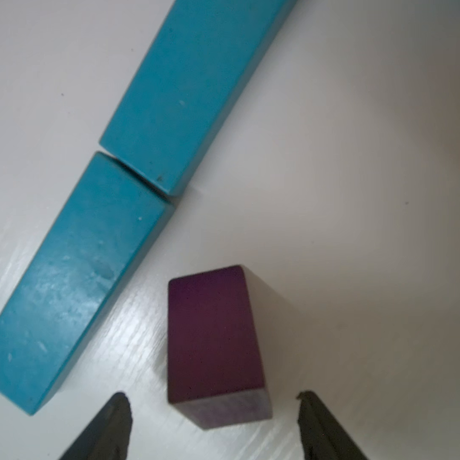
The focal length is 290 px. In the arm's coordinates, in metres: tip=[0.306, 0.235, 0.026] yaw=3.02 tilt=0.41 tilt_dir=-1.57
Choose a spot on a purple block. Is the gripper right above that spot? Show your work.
Purple block: at (216, 383)
Spot straight below the gripper: (211, 410)
Gap right in the picture ≈ 0.002 m
Gap up in the picture ≈ 0.014 m
Picture right, in the arm's axes = (cos(yaw), sin(yaw)) = (cos(3.02), sin(3.02)) = (-0.993, 0.121)
Picture up, in the arm's axes = (-sin(yaw), cos(yaw)) = (-0.121, -0.993)
Move = gap right × picture right + gap up × picture up = 0.002 × (-0.993, 0.121) + 0.014 × (-0.121, -0.993) = (-0.004, -0.014) m
New position = tip + move = (0.306, 0.235) + (-0.004, -0.014) = (0.302, 0.221) m
Length of the move = √((-0.004)² + (-0.014)²) = 0.015 m
Lined up (within 0.02 m)? 0.015 < 0.02, so yes
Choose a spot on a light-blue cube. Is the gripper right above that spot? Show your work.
Light-blue cube: at (114, 216)
Spot straight below the gripper: (211, 410)
Gap right in the picture ≈ -0.035 m
Gap up in the picture ≈ 0.060 m
Picture right, in the arm's axes = (cos(yaw), sin(yaw)) = (cos(3.02), sin(3.02)) = (-0.993, 0.121)
Picture up, in the arm's axes = (-sin(yaw), cos(yaw)) = (-0.121, -0.993)
Move = gap right × picture right + gap up × picture up = -0.035 × (-0.993, 0.121) + 0.060 × (-0.121, -0.993) = (0.027, -0.064) m
New position = tip + move = (0.306, 0.235) + (0.027, -0.064) = (0.333, 0.171) m
Length of the move = √(0.027² + (-0.064)²) = 0.069 m
Lined up (within 0.02 m)? 0.069 ≥ 0.02, so no
